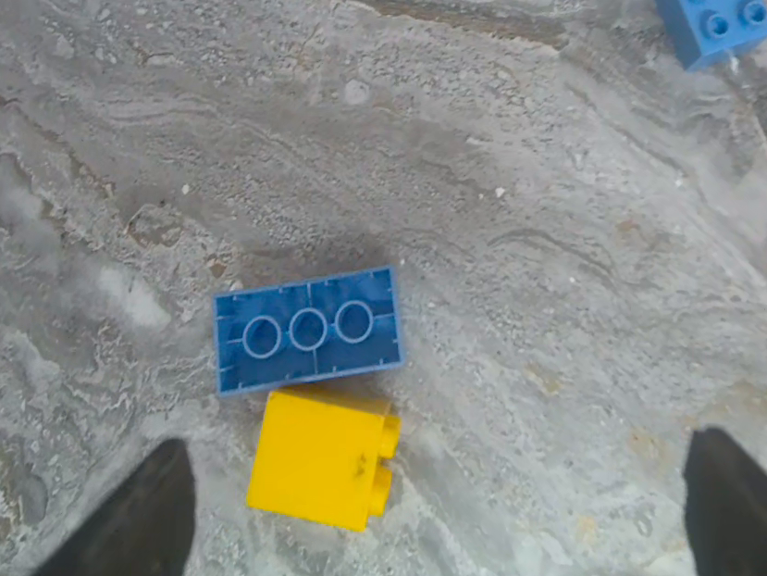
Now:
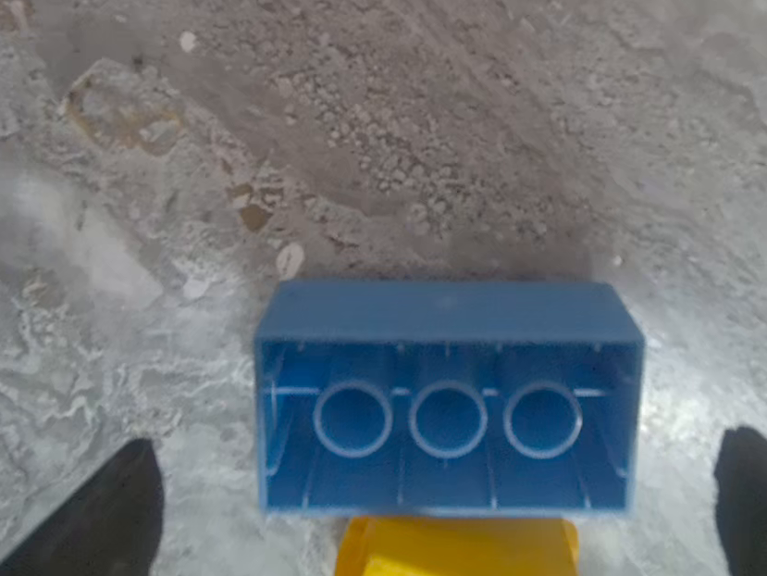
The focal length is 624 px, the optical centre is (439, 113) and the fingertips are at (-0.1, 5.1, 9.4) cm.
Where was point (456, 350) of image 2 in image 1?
[311, 296]
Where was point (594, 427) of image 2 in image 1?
[380, 321]
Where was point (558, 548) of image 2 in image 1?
[371, 400]
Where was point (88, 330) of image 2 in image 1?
[130, 350]
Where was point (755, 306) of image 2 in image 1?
[479, 274]
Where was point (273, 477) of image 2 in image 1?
[225, 372]
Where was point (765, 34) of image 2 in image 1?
[449, 139]
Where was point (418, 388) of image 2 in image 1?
[293, 314]
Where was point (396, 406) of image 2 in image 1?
[282, 326]
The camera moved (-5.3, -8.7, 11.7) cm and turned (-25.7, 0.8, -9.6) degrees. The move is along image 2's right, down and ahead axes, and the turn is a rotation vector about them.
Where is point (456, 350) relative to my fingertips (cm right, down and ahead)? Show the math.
Same point in image 1: (311, 296)
Lens distortion: small
Corrected for the turn = (311, 296) rotated by (25.7, -0.8, 9.6) degrees = (300, -13)
Parallax in y = -13 - 350 = -363 px
Pixels from centre = -13 - 113 = -126 px
Depth = (focal length * move down - pixels from centre * move ahead) / parallax = (624 * (-8.7) - (-126) * 11.7) / (-363) = (-5428.8 - (-1474.2)) / (-363) = -3954.6 / (-363) = 10.9 cm
Right of the camera ~ 0.3 cm
Down from the camera ~ 3.9 cm
From the fingertips = (right, down, depth) - fingertips = (0.3, 3.9, 10.9) - (-0.1, 5.1, 9.4) = (0.4, -1.2, 1.5) cm
Between the fingers? no
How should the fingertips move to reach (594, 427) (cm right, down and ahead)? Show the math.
Same point in image 1: (380, 321)
Lens distortion: small
Corrected for the turn = (380, 321) rotated by (25.7, -0.8, 9.6) degrees = (364, 22)
Parallax in y = 22 - 427 = -405 px
Pixels from centre = 22 - 113 = -91 px
Depth = (focal length * move down - pixels from centre * move ahead) / parallax = (624 * (-8.7) - (-91) * 11.7) / (-405) = (-5428.8 - (-1064.7)) / (-405) = -4364.1 / (-405) = 10.8 cm
Right of the camera ~ 2.7 cm
Down from the camera ~ 5.1 cm
From the fingertips = (right, down, depth) - fingertips = (2.7, 5.1, 10.8) - (-0.1, 5.1, 9.4) = (2.8, 0.0, 1.4) cm
Between the fingers? maybe
